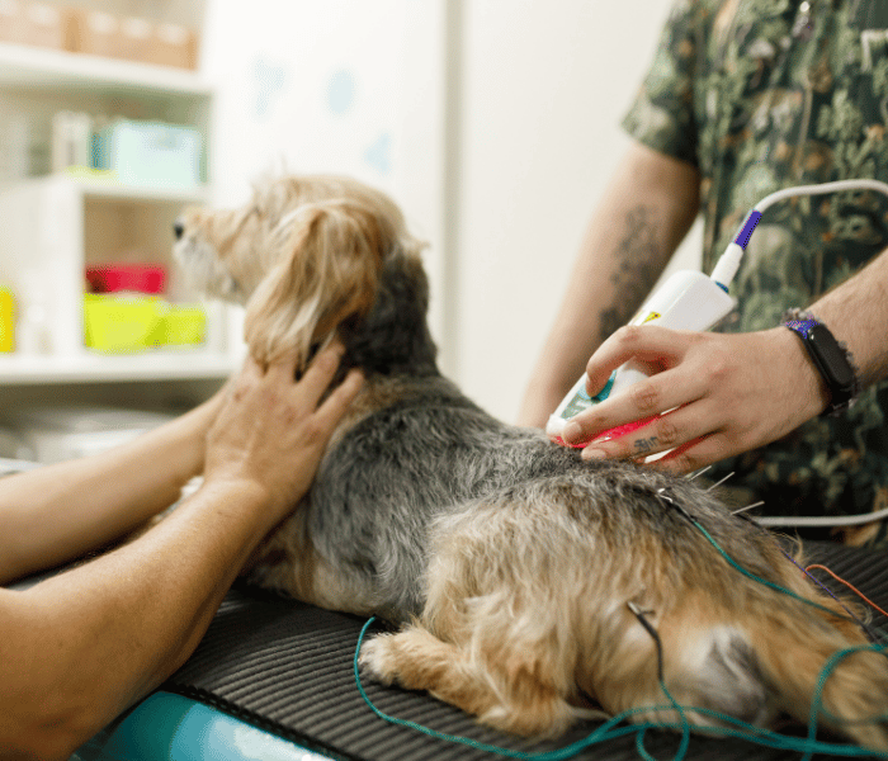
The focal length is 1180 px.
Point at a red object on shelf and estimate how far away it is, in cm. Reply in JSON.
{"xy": [127, 278], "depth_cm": 203.3}
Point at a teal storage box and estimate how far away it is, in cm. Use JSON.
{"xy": [150, 154], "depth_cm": 203.5}
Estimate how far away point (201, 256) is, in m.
1.265
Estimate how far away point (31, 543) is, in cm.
109.2
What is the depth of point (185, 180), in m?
2.105
